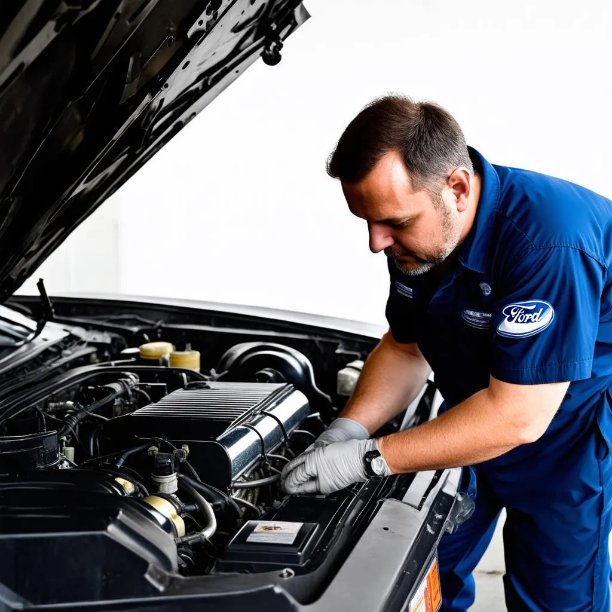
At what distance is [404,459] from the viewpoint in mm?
1396

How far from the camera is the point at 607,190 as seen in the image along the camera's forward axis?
14.9 ft

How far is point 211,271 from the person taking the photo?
5.41m

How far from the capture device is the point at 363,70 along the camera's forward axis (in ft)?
16.0

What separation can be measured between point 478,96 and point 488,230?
3495 millimetres

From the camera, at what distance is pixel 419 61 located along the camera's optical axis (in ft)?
15.6

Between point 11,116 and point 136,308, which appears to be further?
point 136,308

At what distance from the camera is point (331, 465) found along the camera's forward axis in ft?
4.54

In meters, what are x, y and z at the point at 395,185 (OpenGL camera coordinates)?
(0.17, 0.23, -1.36)

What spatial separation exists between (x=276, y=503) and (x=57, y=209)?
0.76 m

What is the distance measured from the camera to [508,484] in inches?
65.2

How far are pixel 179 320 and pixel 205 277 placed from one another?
3.15 m

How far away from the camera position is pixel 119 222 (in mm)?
5469

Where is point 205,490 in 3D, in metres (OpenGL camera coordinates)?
(-0.18, -0.33, -1.29)

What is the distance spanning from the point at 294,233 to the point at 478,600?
10.9 ft

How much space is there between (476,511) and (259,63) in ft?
13.6

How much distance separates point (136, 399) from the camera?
1725 mm

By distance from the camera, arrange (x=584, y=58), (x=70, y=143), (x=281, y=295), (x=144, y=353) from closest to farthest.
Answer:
(x=70, y=143) < (x=144, y=353) < (x=584, y=58) < (x=281, y=295)

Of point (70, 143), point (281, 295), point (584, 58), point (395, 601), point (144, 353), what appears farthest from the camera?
point (281, 295)

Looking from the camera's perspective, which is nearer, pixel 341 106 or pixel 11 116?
pixel 11 116

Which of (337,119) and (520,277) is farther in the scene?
(337,119)

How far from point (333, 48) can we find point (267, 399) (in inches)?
151

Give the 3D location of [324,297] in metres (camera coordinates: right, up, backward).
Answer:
(0.13, 0.06, -5.19)
